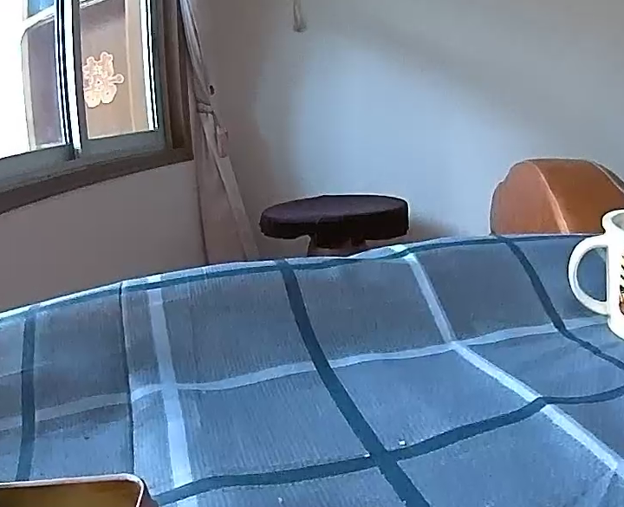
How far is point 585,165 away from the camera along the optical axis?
4.649 feet

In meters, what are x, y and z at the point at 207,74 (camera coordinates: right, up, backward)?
(-0.484, 0.857, -2.365)

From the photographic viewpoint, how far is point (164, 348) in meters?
0.36

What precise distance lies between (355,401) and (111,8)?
2.31m

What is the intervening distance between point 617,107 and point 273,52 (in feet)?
5.33

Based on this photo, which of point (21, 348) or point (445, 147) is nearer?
point (21, 348)

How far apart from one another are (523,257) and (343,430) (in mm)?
258

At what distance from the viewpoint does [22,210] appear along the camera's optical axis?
139.5cm

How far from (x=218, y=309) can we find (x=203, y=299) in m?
0.02

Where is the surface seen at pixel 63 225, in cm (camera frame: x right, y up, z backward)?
(-78.6, 13.1, -158.3)

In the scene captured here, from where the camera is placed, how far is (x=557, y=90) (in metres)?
2.21

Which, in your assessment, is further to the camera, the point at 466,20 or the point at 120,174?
the point at 466,20

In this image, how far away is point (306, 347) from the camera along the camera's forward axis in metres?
0.37

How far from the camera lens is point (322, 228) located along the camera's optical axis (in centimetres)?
210.1

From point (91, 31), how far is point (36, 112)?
55.2 cm

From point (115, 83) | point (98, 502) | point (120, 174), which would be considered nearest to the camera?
point (98, 502)

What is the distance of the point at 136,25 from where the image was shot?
7.154 ft

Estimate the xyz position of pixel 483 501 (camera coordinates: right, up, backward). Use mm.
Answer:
(79, -112, -217)

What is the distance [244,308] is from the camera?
0.39 metres

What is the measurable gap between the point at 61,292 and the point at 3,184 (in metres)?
0.40

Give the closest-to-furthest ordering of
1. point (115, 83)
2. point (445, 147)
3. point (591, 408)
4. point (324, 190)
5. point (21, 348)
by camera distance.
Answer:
point (591, 408)
point (21, 348)
point (115, 83)
point (445, 147)
point (324, 190)

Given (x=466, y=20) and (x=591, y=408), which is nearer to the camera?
(x=591, y=408)

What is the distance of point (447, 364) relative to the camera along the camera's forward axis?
1.158 ft
